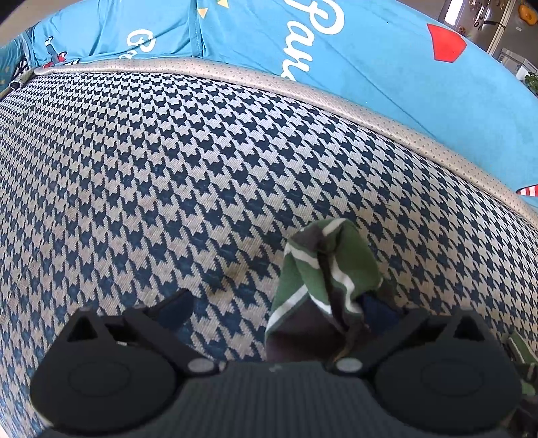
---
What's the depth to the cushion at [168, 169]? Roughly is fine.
209 mm
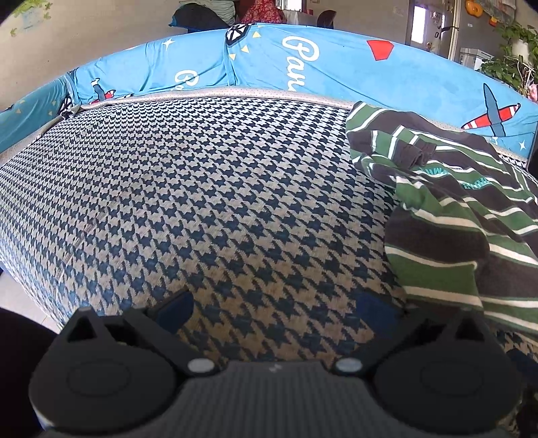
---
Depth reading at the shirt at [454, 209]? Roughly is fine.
168 mm
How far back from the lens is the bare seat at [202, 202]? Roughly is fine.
265 mm
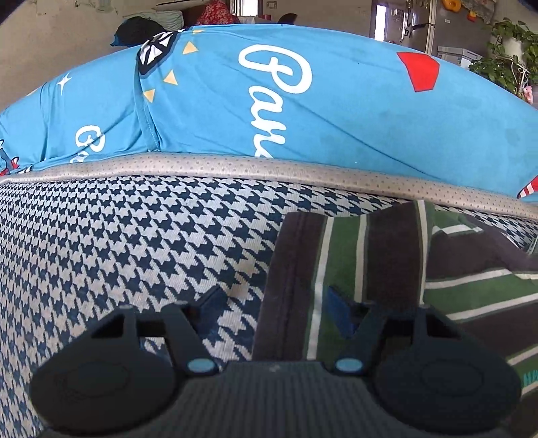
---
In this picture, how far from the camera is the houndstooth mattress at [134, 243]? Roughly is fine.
205 mm
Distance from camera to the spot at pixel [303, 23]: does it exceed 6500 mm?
No
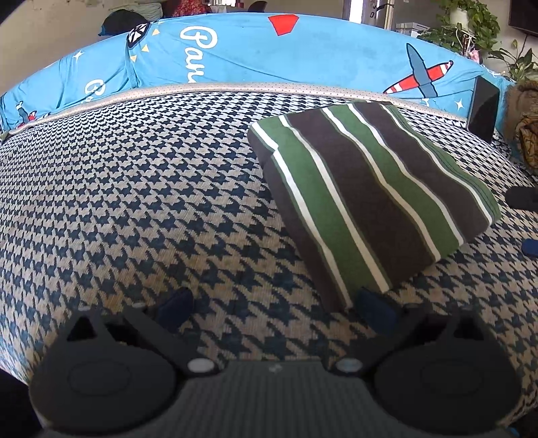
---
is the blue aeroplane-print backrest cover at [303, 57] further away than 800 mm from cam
No
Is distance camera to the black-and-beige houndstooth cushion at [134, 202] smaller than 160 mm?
No
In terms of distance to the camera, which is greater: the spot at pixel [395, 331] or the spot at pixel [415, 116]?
The spot at pixel [415, 116]
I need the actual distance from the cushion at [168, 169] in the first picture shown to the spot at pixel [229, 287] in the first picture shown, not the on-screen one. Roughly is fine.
123 mm
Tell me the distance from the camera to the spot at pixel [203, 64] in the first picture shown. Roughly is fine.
285 mm
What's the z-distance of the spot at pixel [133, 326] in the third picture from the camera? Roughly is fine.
72 mm
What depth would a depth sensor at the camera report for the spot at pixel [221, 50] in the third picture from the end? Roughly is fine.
480 mm
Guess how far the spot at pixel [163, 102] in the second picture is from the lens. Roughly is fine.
527 mm
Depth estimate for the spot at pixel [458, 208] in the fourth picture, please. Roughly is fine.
168 mm
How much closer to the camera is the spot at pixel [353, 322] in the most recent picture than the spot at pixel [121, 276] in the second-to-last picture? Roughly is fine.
42 mm
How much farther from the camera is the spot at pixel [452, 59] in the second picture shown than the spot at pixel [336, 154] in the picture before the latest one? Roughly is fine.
1077 mm
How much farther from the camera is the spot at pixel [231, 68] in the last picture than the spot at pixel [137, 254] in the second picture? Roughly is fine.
213 mm
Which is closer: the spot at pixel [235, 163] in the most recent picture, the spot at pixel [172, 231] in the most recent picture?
The spot at pixel [172, 231] in the most recent picture
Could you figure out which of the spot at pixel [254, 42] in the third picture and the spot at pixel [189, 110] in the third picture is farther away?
The spot at pixel [189, 110] in the third picture
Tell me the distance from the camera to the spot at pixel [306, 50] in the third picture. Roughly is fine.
225 mm
